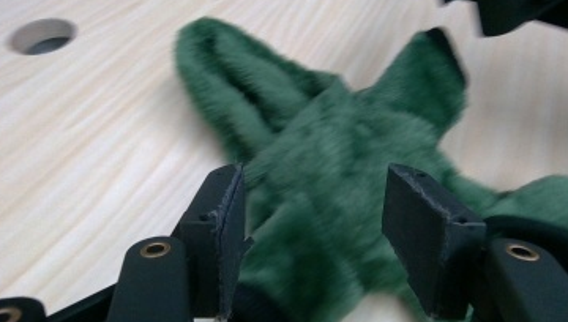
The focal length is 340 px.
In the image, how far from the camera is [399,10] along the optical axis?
324 mm

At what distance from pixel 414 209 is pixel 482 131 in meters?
0.20

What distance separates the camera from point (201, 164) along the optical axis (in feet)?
0.69

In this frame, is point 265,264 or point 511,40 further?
point 511,40

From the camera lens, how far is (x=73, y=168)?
207 millimetres

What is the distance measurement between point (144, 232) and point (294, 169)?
8.9 cm

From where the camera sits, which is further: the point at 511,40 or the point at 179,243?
the point at 511,40

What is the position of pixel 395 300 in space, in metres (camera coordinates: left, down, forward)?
(-0.056, 0.070, 0.169)

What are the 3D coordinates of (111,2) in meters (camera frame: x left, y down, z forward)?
(0.157, -0.144, 0.313)

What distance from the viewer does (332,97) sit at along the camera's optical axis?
7.42 inches

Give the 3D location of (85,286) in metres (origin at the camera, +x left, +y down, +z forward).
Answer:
(0.098, 0.062, 0.167)

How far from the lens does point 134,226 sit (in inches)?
7.34

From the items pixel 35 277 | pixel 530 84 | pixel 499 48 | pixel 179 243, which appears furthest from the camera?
pixel 499 48

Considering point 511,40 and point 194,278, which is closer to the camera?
point 194,278

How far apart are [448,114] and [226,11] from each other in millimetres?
215

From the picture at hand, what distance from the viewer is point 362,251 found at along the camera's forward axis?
15.4 cm

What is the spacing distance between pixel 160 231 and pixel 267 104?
0.306 ft

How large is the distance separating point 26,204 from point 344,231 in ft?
0.58

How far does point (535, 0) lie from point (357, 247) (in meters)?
0.12

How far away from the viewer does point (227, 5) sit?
31.5cm

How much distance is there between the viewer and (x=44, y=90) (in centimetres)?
24.4

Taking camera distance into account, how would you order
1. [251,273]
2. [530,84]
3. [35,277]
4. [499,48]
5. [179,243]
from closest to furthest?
[179,243]
[251,273]
[35,277]
[530,84]
[499,48]

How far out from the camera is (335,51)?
0.931 feet
